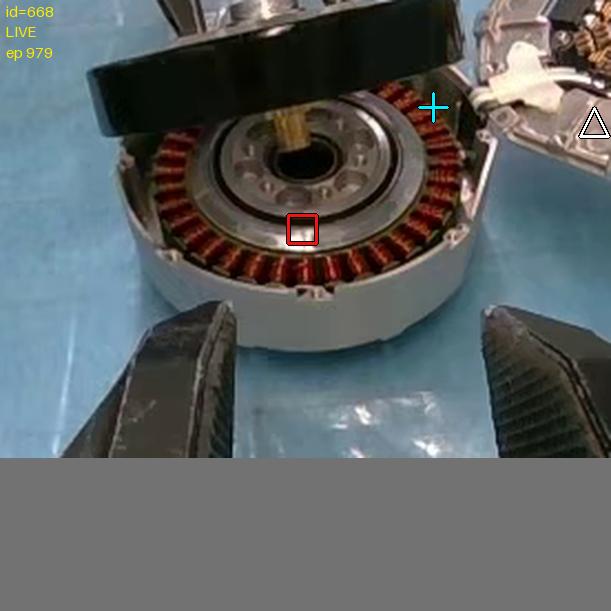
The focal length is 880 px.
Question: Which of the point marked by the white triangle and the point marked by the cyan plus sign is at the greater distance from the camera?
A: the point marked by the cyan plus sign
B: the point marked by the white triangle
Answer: A

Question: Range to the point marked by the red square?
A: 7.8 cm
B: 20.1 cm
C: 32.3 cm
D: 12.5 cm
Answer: B

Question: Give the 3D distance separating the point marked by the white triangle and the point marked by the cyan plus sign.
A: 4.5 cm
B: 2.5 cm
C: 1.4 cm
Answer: A

